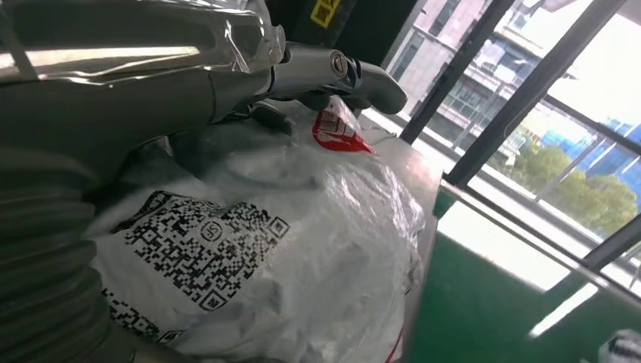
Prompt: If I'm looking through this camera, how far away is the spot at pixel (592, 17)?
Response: About 105.9 centimetres.

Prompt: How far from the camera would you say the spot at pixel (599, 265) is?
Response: 117.7 centimetres, roughly.

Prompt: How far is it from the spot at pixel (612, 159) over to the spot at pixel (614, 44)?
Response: Approximately 39.0 centimetres.

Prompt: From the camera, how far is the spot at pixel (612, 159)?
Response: I'd say 115.8 centimetres.

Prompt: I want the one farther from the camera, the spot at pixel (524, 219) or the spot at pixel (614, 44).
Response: That's the spot at pixel (524, 219).

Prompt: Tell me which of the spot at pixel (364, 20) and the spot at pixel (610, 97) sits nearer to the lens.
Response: Going with the spot at pixel (364, 20).

